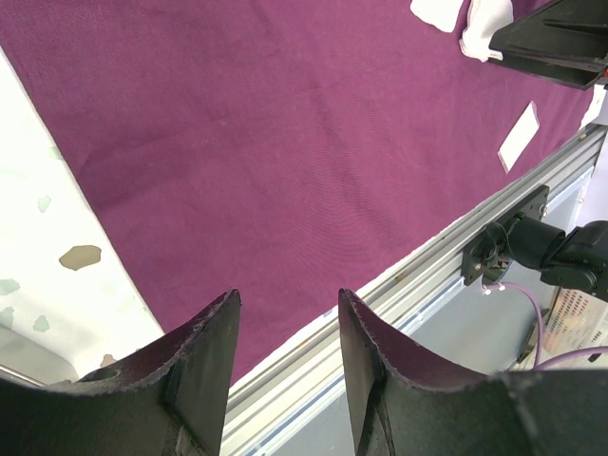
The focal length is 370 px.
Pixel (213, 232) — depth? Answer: 23.0 cm.
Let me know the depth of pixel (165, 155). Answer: 19.3 cm.
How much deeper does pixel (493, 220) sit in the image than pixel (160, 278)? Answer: 27.3 cm.
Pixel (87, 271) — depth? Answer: 19.5 cm.
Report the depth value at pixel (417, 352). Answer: 8.3 cm.
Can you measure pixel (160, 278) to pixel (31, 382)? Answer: 8.5 cm.
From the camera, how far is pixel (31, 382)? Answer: 19.9 cm.
